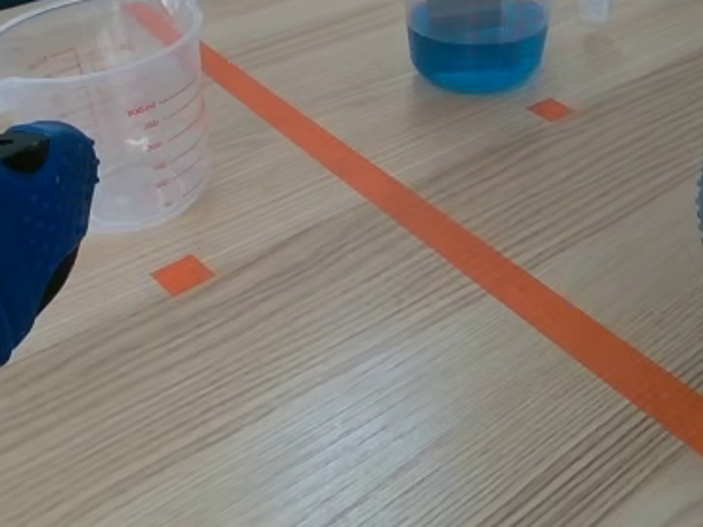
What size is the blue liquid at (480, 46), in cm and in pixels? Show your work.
Actual span: about 7.5 cm
Opposite edges: (411, 50), (545, 44)
Span in the image = sqrt((545 - 411)^2 + (50 - 44)^2) = 134 px
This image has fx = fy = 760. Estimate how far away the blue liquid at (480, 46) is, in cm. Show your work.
Distance from the camera = focal length * actual span / span in the image = 760 * 7.5 / 134 = 42.5 cm
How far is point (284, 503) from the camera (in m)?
0.221
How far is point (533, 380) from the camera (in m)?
0.253
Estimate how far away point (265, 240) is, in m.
0.330
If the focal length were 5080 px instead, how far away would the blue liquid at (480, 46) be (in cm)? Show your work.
Distance from the camera = focal length * actual span / span in the image = 5080 * 7.5 / 134 = 284.3 cm
